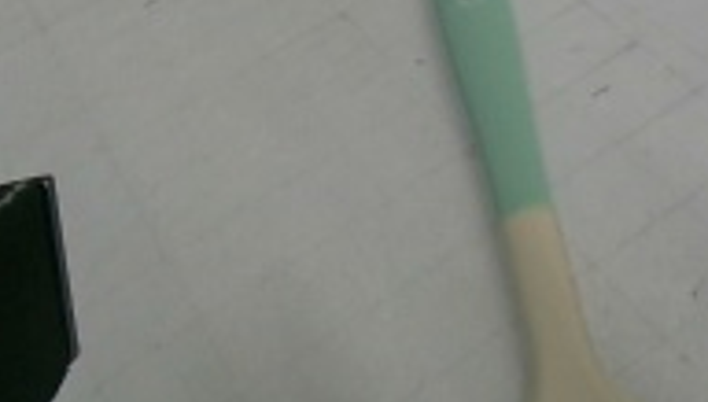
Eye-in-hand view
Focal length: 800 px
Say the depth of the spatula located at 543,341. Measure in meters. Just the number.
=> 0.148
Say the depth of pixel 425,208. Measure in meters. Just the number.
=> 0.172
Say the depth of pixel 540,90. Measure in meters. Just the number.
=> 0.184
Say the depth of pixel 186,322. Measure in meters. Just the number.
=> 0.168
